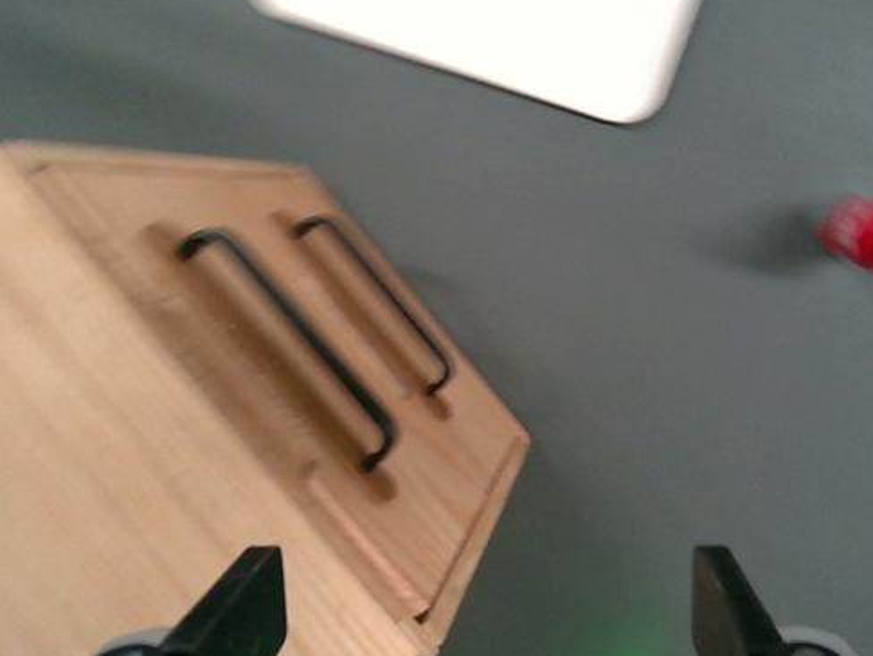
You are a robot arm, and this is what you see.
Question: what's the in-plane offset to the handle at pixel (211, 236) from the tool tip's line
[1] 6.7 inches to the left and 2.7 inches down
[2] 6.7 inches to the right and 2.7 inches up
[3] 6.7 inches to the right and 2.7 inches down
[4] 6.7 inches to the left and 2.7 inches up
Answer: [4] 6.7 inches to the left and 2.7 inches up

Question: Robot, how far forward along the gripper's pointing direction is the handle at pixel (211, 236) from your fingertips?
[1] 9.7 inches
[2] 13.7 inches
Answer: [1] 9.7 inches

